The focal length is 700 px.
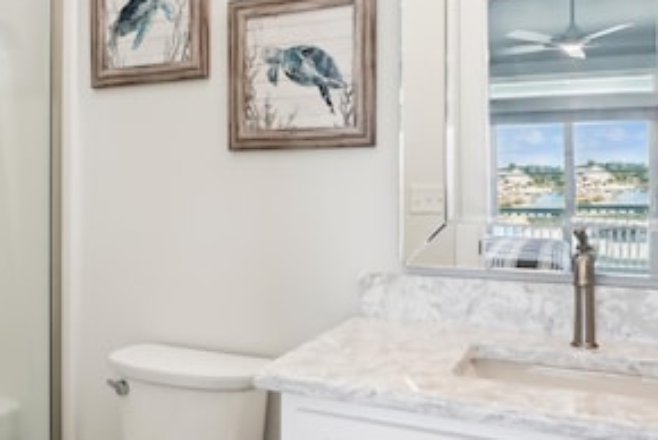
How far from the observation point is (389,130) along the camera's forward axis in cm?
163

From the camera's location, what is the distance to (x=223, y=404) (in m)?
1.61

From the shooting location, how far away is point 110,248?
1.92 meters

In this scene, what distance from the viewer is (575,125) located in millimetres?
1521

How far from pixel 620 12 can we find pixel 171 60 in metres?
1.04

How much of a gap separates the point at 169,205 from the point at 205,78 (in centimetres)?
35

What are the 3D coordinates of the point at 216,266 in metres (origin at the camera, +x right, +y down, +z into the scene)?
(-0.29, 0.12, 1.80)

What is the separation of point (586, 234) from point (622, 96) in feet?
0.93

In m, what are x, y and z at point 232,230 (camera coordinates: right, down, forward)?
(-0.25, 0.02, 1.78)

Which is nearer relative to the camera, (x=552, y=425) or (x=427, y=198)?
(x=552, y=425)

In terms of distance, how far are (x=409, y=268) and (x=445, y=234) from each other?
11cm

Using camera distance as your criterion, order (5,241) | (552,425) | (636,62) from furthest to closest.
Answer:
(5,241) > (636,62) > (552,425)

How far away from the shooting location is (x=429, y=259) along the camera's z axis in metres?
1.60

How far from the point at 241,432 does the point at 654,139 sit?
107 centimetres

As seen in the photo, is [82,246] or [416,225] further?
[82,246]

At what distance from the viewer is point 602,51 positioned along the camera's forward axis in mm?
1496

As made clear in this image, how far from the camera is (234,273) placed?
178 centimetres

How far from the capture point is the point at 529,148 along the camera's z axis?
155 cm

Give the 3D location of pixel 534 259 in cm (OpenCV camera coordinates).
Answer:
(42, 8, 155)

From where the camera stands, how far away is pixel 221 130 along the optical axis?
5.84ft

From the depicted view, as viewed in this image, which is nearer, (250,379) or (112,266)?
(250,379)

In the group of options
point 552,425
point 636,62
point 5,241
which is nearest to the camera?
point 552,425

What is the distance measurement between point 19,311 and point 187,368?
2.02 ft
